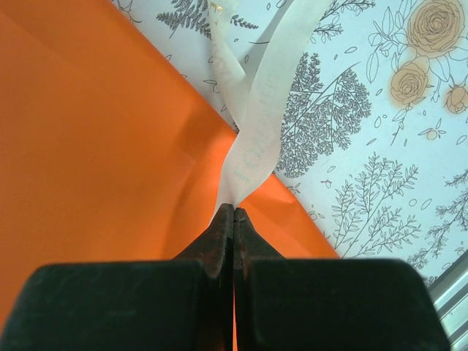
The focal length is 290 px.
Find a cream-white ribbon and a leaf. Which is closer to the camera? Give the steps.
Cream-white ribbon: at (256, 106), depth ≈ 18.0 cm
Leaf: at (373, 62), depth ≈ 20.6 cm
Depths: 18.0 < 20.6
Closer: cream-white ribbon
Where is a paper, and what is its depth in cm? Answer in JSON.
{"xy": [374, 157], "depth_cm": 22.4}
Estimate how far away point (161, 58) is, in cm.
18.5
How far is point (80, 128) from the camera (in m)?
0.18
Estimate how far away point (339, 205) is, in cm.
23.5
